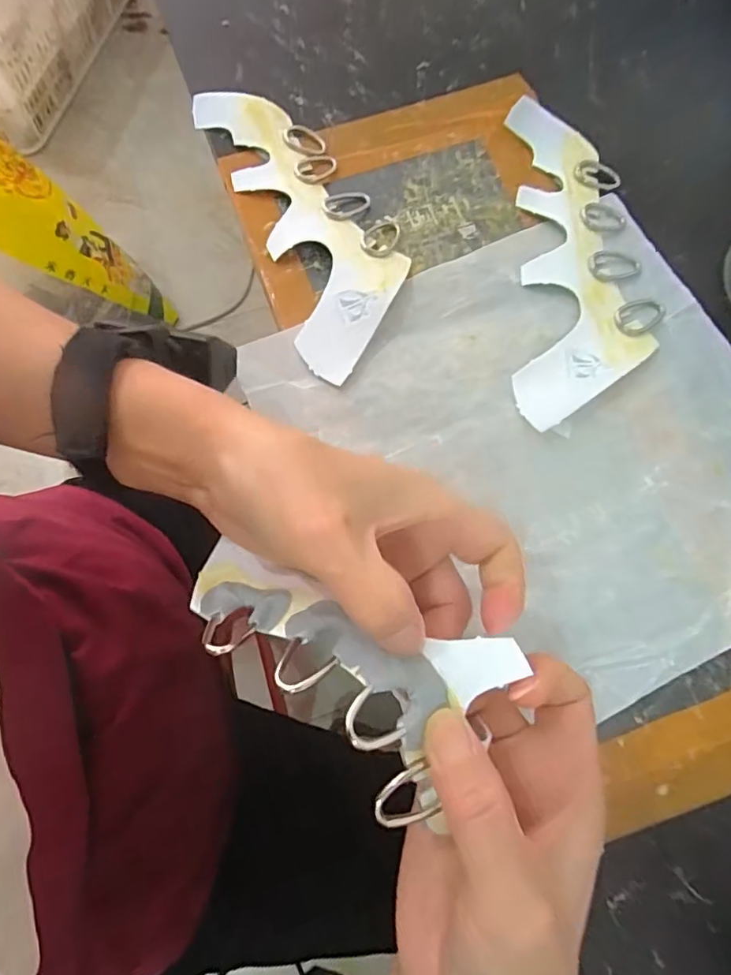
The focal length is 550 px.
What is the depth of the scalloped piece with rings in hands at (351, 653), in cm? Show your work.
Edge pixels: (205, 565), (530, 677)
Real span ≈ 12.8 cm
Apparent span = √((530 - 205)² + (677 - 565)²) = 344 px
Depth = focal length × real span / apparent span = 550 × 12.8 / 344 = 20.5 cm
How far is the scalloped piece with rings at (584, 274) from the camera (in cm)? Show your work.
Edge pixels: (533, 98), (542, 432)
Real span ≈ 20.5 cm
Apparent span = √((542 - 533)² + (432 - 98)²) = 334 px
Depth = focal length × real span / apparent span = 550 × 20.5 / 334 = 33.8 cm
